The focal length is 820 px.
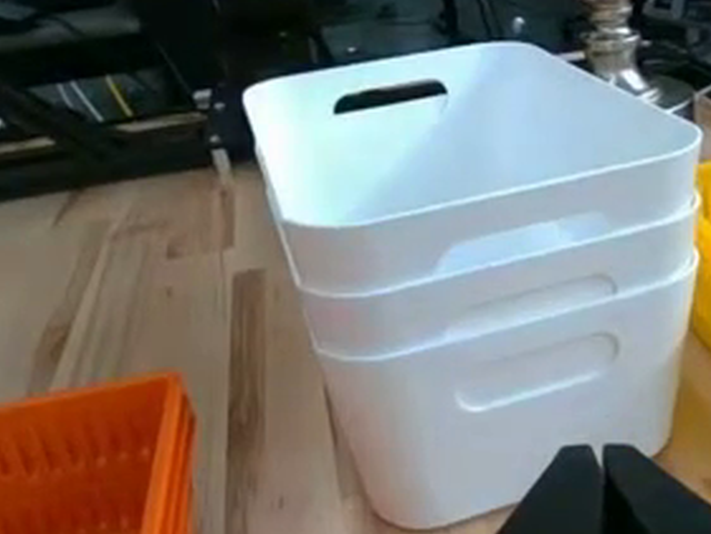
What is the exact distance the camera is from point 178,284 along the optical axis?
0.54 m

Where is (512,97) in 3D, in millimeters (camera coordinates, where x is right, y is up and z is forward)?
(83, 88, 429)

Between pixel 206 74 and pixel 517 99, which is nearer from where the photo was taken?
pixel 517 99

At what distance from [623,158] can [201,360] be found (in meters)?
0.24

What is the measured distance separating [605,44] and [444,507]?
44.2cm

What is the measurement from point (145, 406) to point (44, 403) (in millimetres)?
31

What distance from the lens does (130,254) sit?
60.1 centimetres

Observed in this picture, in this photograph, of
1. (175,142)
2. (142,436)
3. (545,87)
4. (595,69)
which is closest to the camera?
(142,436)

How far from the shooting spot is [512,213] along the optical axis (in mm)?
242

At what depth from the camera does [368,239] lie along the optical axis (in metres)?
0.24

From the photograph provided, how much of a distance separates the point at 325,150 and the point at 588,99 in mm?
139

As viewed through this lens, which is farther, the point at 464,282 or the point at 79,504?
the point at 79,504

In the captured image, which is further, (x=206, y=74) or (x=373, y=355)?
(x=206, y=74)

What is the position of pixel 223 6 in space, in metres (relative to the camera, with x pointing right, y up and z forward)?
(-0.092, 0.192, 0.660)

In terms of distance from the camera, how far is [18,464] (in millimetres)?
297

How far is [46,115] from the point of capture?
2.556 ft

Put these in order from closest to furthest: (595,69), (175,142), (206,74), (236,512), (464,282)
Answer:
(464,282) < (236,512) < (595,69) < (175,142) < (206,74)

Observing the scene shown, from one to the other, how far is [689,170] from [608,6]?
0.39 meters

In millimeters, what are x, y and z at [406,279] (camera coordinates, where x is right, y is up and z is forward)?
(16, -4, 247)

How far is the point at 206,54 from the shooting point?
1119mm

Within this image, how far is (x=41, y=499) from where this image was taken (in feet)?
0.99

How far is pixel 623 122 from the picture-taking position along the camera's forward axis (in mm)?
320

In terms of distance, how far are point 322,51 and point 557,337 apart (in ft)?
1.65
